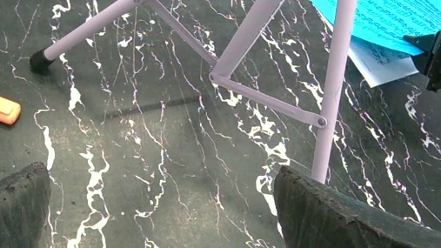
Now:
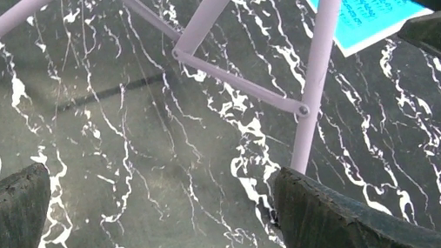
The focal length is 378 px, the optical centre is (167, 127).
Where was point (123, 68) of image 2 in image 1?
[165, 88]
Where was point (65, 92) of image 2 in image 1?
[114, 103]
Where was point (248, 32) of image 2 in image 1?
[278, 68]
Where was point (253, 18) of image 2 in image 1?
[284, 57]
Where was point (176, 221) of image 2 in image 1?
[202, 224]
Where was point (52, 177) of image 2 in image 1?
[95, 172]
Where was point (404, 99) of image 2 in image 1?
[428, 141]
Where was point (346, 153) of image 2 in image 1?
[369, 184]
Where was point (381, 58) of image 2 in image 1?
[406, 102]
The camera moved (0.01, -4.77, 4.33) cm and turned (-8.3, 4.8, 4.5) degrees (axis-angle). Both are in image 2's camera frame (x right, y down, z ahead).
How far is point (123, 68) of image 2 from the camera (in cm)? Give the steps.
Same point in image 1: (165, 88)
Lens distortion: small
With the camera's turn undone = (165, 88) rotated by (8.3, -4.8, -4.5) degrees = (127, 33)
Parallax in y = 33 − 68 = -35 px
Pixels from centre = 33 − 127 = -94 px
Depth = (focal length × move down − pixels from centre × move ahead) / parallax = (378 × (-4.77) − (-94) × 4.33) / (-35) = (-1803.06 − (-407.02)) / (-35) = -1396.04 / (-35) = 39.9 cm
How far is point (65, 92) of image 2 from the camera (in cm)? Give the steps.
Same point in image 1: (114, 103)
Lens distortion: small
With the camera's turn undone = (114, 103) rotated by (8.3, -4.8, -4.5) degrees = (76, 52)
Parallax in y = 52 − 92 = -40 px
Pixels from centre = 52 − 127 = -75 px
Depth = (focal length × move down − pixels from centre × move ahead) / parallax = (378 × (-4.77) − (-75) × 4.33) / (-40) = (-1803.06 − (-324.75)) / (-40) = -1478.31 / (-40) = 37.0 cm
